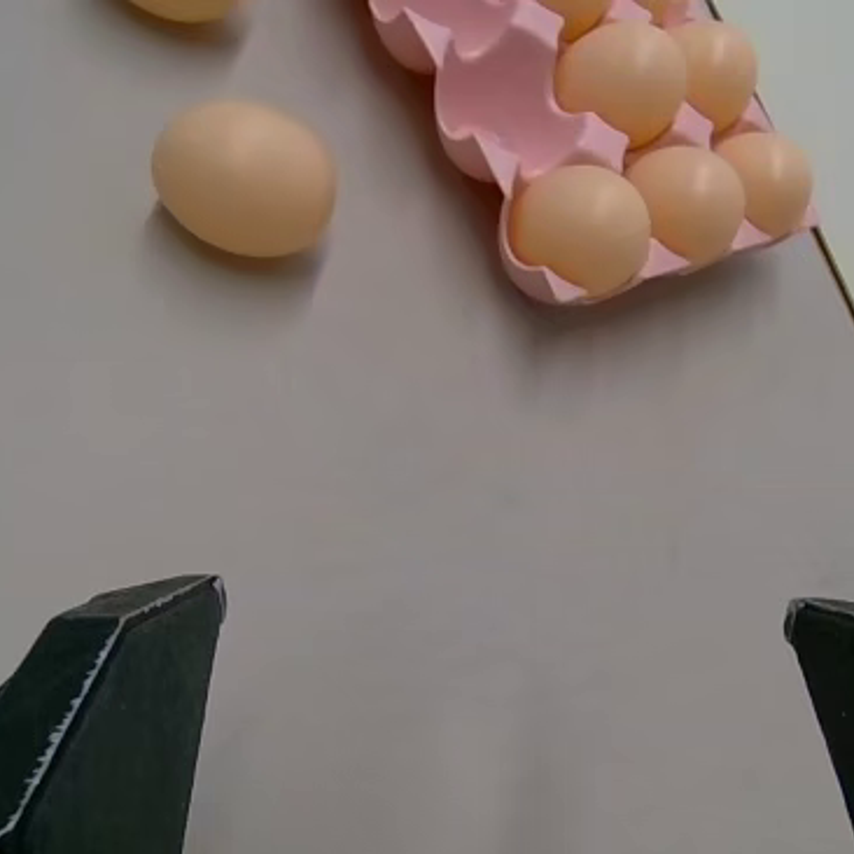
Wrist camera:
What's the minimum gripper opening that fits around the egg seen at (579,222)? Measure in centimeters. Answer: 4.2cm or so.
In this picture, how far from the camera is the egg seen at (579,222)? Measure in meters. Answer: Its depth is about 0.267m.
